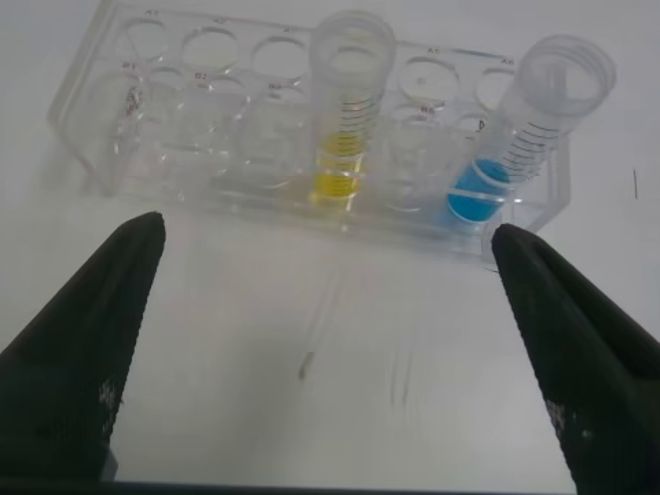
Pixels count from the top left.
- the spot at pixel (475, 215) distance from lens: 24.1 centimeters
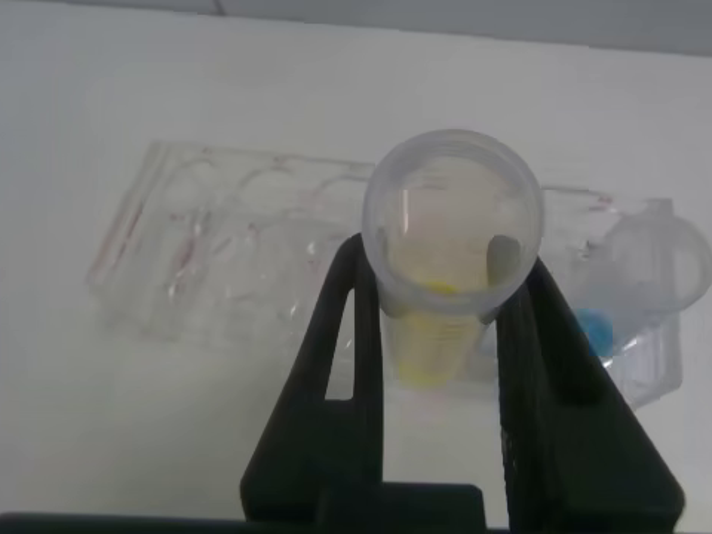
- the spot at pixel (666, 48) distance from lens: 31.8 centimeters
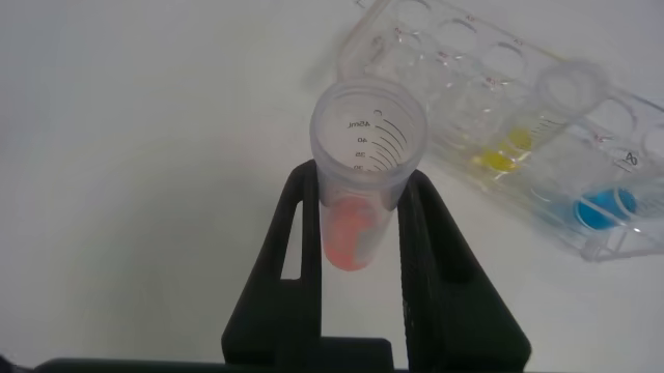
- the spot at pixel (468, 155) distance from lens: 27.4 centimeters
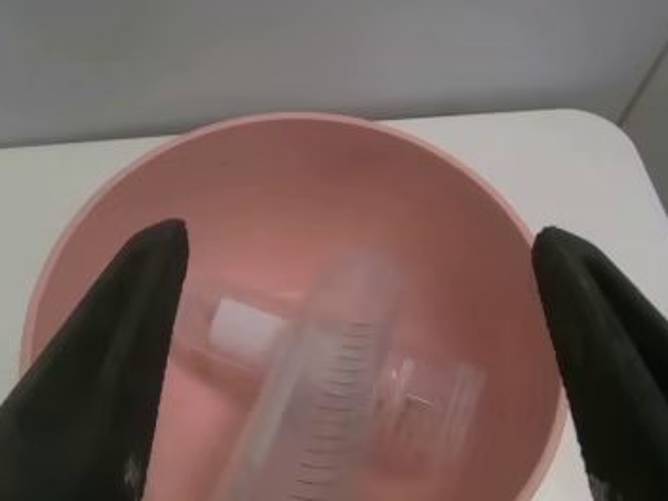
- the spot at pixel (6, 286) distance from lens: 25.4 centimeters
